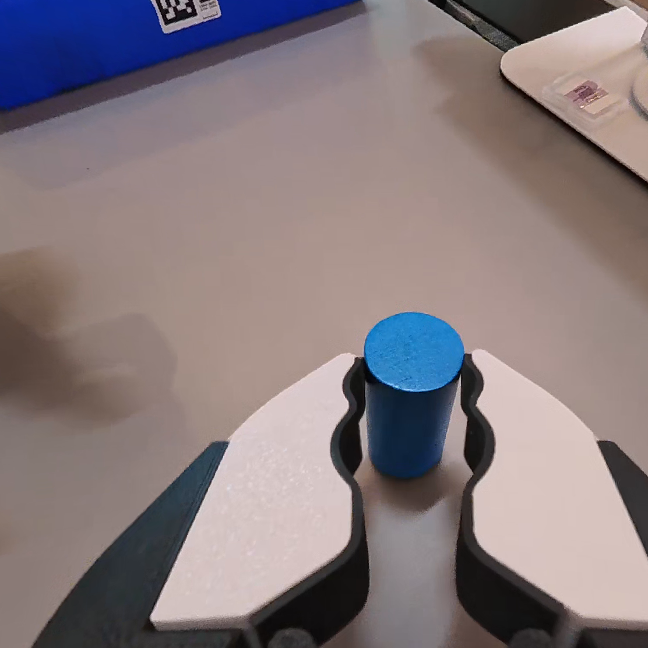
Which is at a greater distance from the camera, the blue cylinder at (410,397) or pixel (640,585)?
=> The blue cylinder at (410,397).
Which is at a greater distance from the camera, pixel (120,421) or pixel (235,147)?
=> Pixel (235,147).
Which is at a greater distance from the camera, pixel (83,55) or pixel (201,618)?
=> Pixel (83,55).
